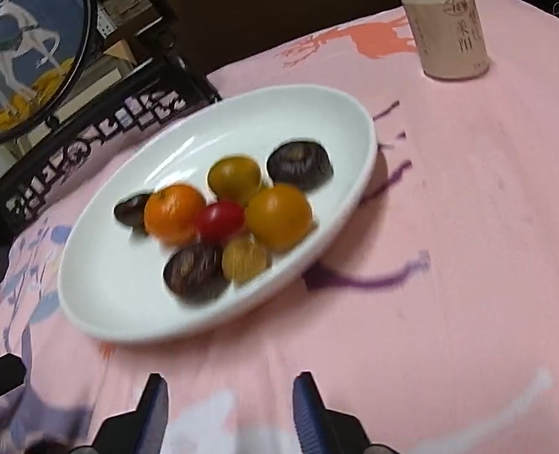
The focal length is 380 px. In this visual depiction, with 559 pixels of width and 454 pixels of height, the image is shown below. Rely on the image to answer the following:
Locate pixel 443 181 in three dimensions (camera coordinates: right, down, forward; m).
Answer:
(0.099, -0.030, 0.216)

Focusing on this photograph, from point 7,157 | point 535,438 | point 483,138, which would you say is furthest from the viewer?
point 7,157

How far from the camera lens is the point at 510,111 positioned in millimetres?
237

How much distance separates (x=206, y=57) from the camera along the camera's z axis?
43.05 inches

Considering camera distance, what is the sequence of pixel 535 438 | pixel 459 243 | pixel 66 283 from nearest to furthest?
pixel 535 438 < pixel 459 243 < pixel 66 283

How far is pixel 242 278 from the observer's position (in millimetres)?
199

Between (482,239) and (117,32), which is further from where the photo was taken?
(117,32)

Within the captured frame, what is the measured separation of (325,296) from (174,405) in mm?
98

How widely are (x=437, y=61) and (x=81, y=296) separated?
34.2 cm

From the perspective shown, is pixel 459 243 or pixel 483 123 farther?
pixel 483 123

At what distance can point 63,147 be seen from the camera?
0.439m

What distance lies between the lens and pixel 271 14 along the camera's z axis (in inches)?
38.73

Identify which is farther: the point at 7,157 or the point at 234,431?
the point at 7,157

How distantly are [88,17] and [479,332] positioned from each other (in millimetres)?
484

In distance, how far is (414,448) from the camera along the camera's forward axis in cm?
12.4

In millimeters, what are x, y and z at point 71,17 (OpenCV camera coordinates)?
(-234, -264, 361)

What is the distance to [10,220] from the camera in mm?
460

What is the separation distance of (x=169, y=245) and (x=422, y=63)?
273mm

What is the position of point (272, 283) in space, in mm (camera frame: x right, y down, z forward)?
(-3, 26, 174)

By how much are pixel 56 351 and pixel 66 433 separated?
0.079 meters

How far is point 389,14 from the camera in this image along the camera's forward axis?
47.2cm

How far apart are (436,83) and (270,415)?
0.964 feet

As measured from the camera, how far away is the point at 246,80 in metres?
0.477
